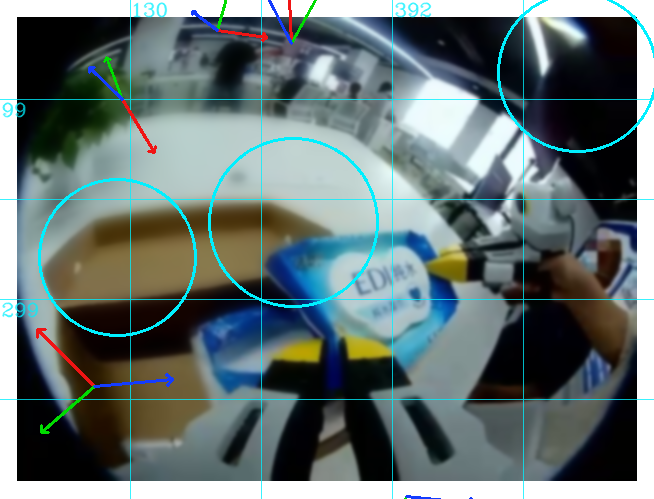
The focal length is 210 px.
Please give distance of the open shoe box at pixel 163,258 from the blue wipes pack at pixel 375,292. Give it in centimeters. 22.2
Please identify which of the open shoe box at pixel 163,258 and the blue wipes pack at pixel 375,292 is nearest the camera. blue wipes pack
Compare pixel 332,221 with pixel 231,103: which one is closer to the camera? pixel 332,221
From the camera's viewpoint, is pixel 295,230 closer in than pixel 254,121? Yes.
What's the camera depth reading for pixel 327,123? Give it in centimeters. 254.5
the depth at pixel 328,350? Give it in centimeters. 10.6
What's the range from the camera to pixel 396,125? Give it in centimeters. 376.6
